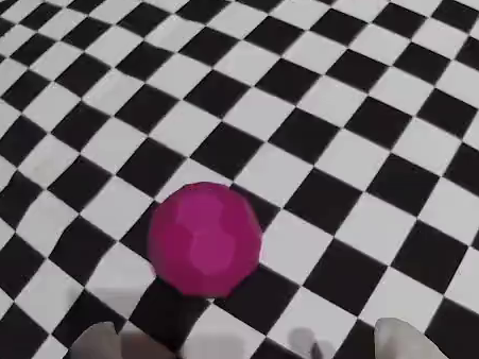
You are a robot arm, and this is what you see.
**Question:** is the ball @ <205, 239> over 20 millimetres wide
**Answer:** yes

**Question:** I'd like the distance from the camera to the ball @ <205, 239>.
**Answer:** 15.5 centimetres

